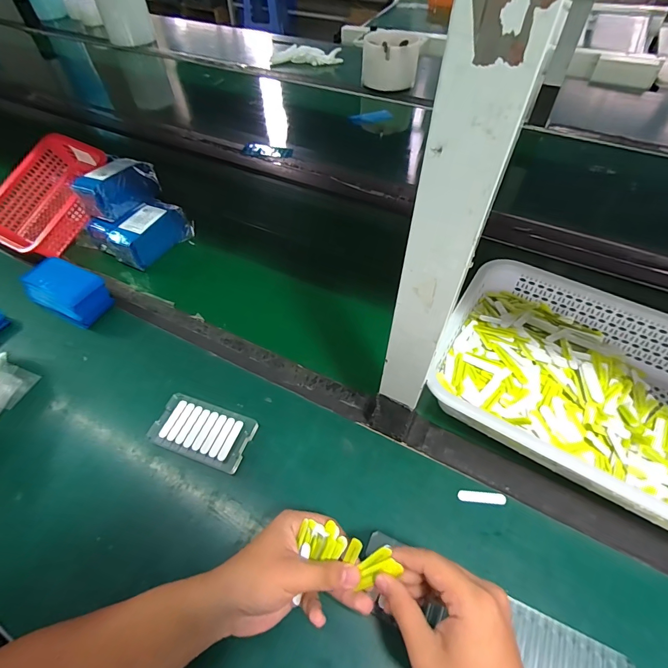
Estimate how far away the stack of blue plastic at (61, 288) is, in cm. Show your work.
Edges: (30, 270), (108, 310)
Actual size ≈ 13.9 cm
Apparent size = √((108 - 30)² + (310 - 270)²) = 88 px
Focal length ≈ 380 px
Depth = focal length × actual size / apparent size = 380 × 13.9 / 88 = 60.0 cm
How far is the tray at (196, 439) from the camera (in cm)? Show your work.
Edges: (154, 422), (243, 458)
Actual size ≈ 12.0 cm
Apparent size = √((243 - 154)² + (458 - 422)²) = 96 px
Depth = focal length × actual size / apparent size = 380 × 12.0 / 96 = 47.5 cm
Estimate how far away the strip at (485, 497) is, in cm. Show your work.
Edges: (457, 495), (506, 500)
Actual size ≈ 5.6 cm
Apparent size = √((506 - 457)² + (500 - 495)²) = 49 px
Depth = focal length × actual size / apparent size = 380 × 5.6 / 49 = 43.4 cm
